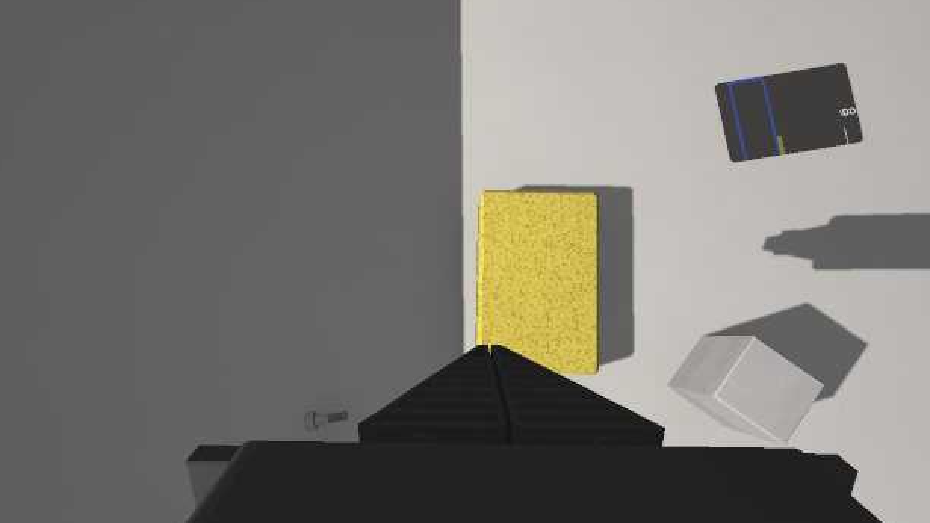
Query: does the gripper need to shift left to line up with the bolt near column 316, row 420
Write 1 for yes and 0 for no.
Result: 1
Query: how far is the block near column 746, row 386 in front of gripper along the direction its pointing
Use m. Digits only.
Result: 0.086
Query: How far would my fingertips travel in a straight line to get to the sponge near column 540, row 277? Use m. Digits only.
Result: 0.138
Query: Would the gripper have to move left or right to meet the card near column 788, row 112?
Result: right
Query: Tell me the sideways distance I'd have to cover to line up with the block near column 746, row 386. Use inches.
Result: right: 5.5
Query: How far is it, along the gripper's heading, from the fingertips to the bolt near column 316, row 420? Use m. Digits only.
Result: 0.114
